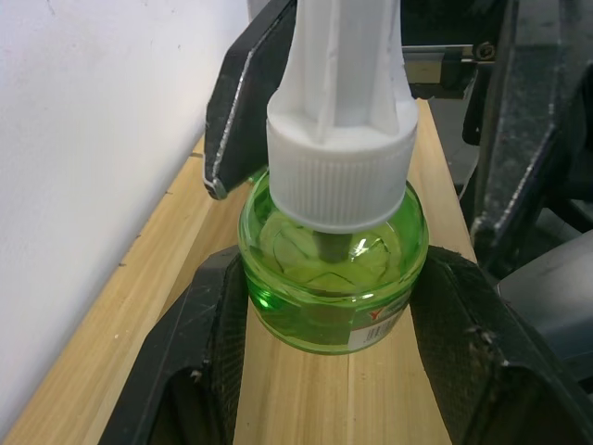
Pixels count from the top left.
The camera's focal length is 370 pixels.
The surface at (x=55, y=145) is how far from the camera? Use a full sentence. The depth of the surface at (x=55, y=145) is 9.5 in.
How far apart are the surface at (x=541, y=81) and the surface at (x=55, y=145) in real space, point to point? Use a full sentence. The Euclidean distance from the surface at (x=541, y=81) to the surface at (x=55, y=145) measures 10.7 in.
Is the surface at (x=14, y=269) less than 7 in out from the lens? No
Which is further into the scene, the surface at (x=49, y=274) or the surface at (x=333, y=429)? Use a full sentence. Comparing the surface at (x=333, y=429) and the surface at (x=49, y=274), the more distant object is the surface at (x=49, y=274).
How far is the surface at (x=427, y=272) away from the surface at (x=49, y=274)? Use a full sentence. The surface at (x=427, y=272) and the surface at (x=49, y=274) are 9.9 in apart.
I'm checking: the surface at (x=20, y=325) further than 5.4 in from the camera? Yes
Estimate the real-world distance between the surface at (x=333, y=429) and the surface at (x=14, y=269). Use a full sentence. A straight line from the surface at (x=333, y=429) to the surface at (x=14, y=269) would be 8.1 in long.
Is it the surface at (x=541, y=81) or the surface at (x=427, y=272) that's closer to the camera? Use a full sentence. Between the surface at (x=427, y=272) and the surface at (x=541, y=81), the nearer to the camera turns out to be the surface at (x=541, y=81).
